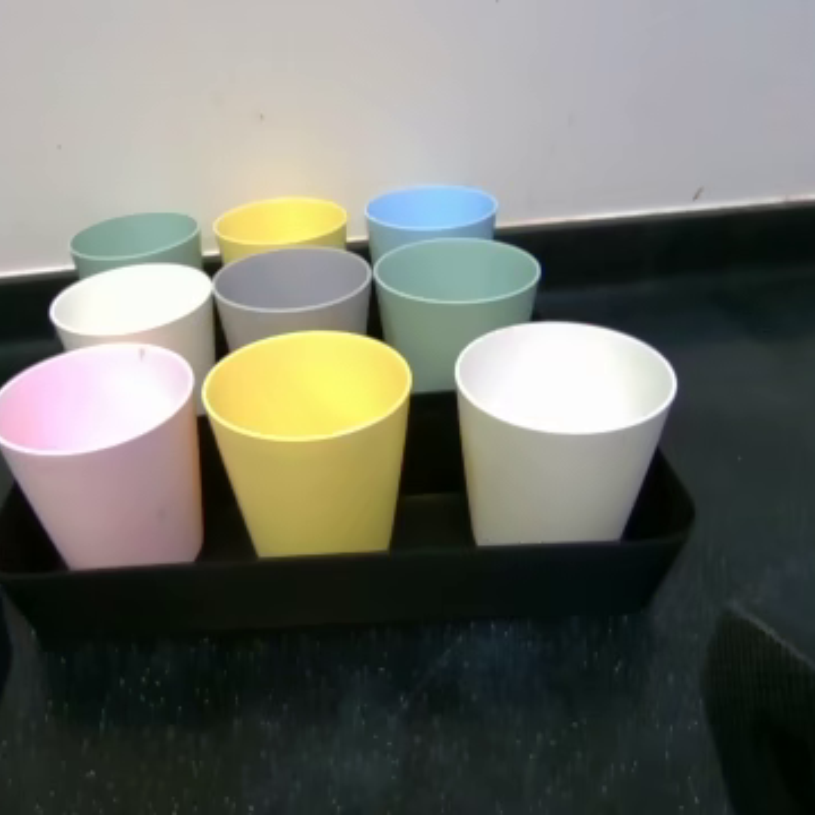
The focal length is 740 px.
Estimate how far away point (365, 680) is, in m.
0.261
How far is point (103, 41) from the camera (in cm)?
41.3
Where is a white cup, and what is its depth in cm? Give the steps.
Location: (567, 385)
Edge pixels: (564, 324), (571, 541)
Size in the image = sqrt((571 - 564)**2 + (541 - 324)**2) = 217 px
True size ~ 8.3 cm
Distance from the camera = focal length * true size / size in the image = 740 * 8.3 / 217 = 28.3 cm
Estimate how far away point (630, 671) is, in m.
0.255
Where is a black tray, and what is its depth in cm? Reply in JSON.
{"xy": [440, 578], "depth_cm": 26.7}
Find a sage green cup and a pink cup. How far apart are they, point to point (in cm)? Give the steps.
Sage green cup: pixel (456, 281), depth ~ 37.1 cm
Pink cup: pixel (89, 417), depth ~ 31.2 cm
Difference across the image ~ 18.1 cm
Depth difference = 37.1 - 31.2 = 5.9 cm
Distance = sqrt(difference across the image**2 + depth difference**2) = sqrt(18.1**2 + 5.9**2) = 19.0 cm
